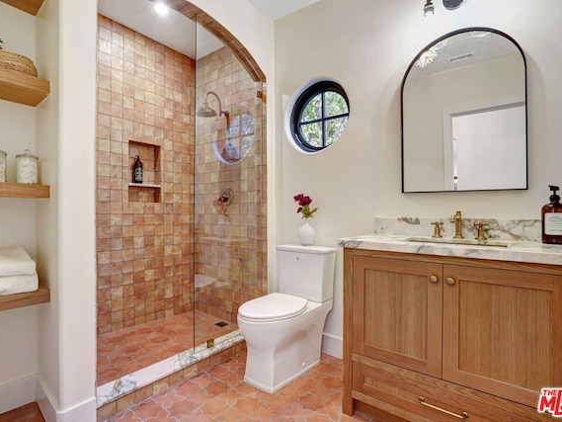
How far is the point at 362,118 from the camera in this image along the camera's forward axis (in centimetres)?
224

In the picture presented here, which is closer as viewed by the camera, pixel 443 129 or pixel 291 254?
pixel 443 129

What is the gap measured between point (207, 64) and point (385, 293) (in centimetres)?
209

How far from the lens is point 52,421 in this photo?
148cm

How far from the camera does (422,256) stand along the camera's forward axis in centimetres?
149

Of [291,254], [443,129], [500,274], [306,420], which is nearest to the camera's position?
[500,274]

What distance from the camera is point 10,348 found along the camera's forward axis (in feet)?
5.45

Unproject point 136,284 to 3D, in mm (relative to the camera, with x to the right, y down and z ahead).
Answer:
(-1317, 666, 2824)

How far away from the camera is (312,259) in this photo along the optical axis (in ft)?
7.41

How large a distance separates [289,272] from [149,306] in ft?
4.86

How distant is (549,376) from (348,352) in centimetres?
82

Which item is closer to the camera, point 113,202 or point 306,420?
point 306,420

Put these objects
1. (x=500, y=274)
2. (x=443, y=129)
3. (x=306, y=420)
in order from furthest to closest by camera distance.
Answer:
(x=443, y=129)
(x=306, y=420)
(x=500, y=274)

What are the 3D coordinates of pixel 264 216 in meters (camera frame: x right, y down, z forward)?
(-0.14, 0.05, 2.63)

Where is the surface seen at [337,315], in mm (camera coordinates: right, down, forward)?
(416, 778, 2359)

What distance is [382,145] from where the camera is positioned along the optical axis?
215 centimetres

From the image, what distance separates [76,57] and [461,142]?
2.12 metres

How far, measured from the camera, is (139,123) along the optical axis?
112 inches

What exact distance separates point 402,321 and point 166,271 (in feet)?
7.50

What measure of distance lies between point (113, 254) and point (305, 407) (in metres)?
1.97

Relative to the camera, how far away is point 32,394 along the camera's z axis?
1710mm

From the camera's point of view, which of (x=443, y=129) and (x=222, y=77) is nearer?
(x=443, y=129)

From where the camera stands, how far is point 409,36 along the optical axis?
2046 mm
